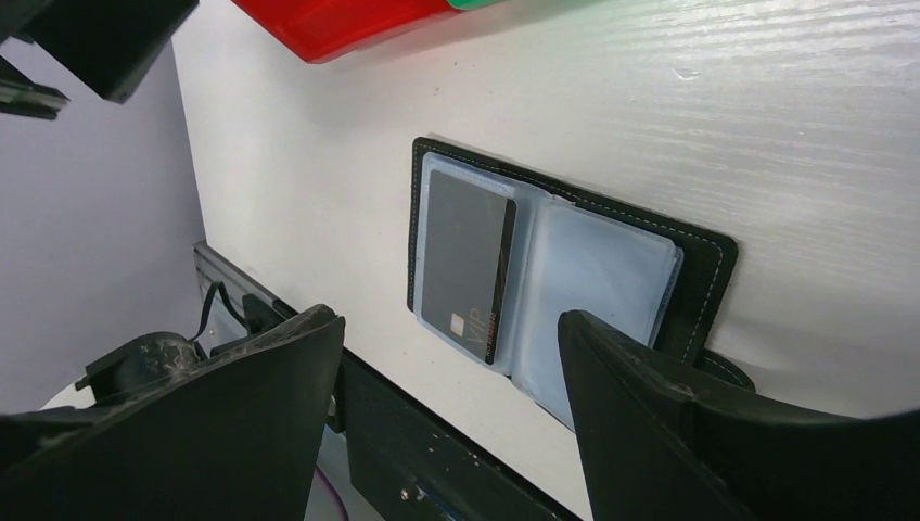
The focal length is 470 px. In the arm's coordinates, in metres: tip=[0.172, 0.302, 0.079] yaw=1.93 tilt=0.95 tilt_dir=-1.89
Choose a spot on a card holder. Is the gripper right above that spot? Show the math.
Card holder: pixel (532, 249)
Spot straight below the gripper: (562, 270)
Offset right in the picture ≈ -0.015 m
Offset up in the picture ≈ 0.006 m
Picture right, in the arm's axes = (cos(yaw), sin(yaw)) = (cos(1.93), sin(1.93)) = (-0.352, 0.936)
Picture up, in the arm's axes = (-sin(yaw), cos(yaw)) = (-0.936, -0.352)
Move = offset right × picture right + offset up × picture up = -0.015 × (-0.352, 0.936) + 0.006 × (-0.936, -0.352) = (0.000, -0.016) m
Goal = tip + move = (0.172, 0.302) + (0.000, -0.016) = (0.172, 0.286) m
Distance to move = √(0.000² + (-0.016)²) = 0.016 m
Lined up (within 0.02 m)? 0.016 < 0.02, so yes
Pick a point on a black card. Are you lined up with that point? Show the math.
Black card: pixel (471, 214)
Spot straight below the gripper: (562, 270)
Offset right in the picture ≈ -0.048 m
Offset up in the picture ≈ 0.015 m
Picture right, in the arm's axes = (cos(yaw), sin(yaw)) = (cos(1.93), sin(1.93)) = (-0.352, 0.936)
Picture up, in the arm's axes = (-sin(yaw), cos(yaw)) = (-0.936, -0.352)
Move = offset right × picture right + offset up × picture up = -0.048 × (-0.352, 0.936) + 0.015 × (-0.936, -0.352) = (0.003, -0.050) m
Goal = tip + move = (0.172, 0.302) + (0.003, -0.050) = (0.175, 0.252) m
Distance to move = √(0.003² + (-0.050)²) = 0.050 m
Lined up (within 0.02 m)? 0.050 ≥ 0.02, so no
